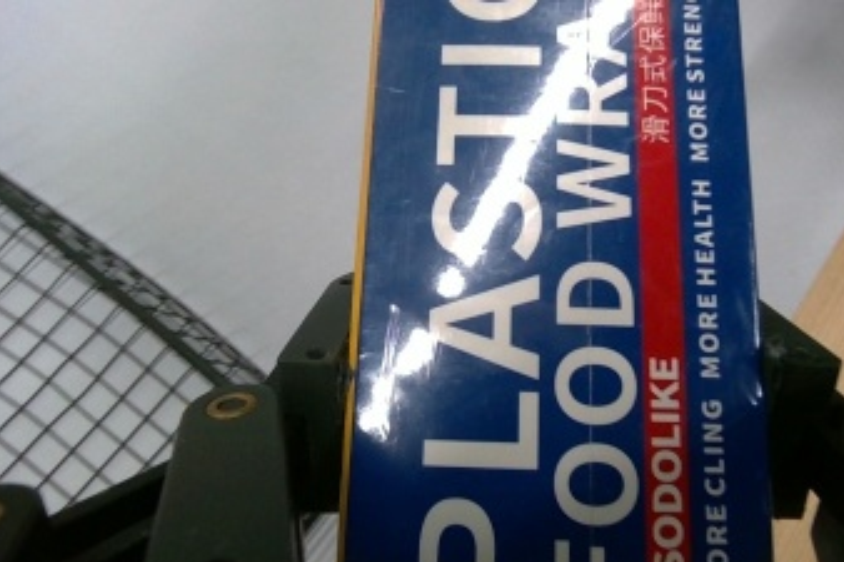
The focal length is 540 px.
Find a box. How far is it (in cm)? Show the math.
Pixel: (558, 475)
Opposite edges: (358, 299), (755, 299)
Apparent size = 755 - 358 = 397 px
Actual size ≈ 4.7 cm
Depth = focal length · actual size / apparent size = 540 · 4.7 / 397 = 6.4 cm
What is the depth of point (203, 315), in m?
0.221
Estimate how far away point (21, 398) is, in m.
0.207
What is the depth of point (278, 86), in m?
0.244
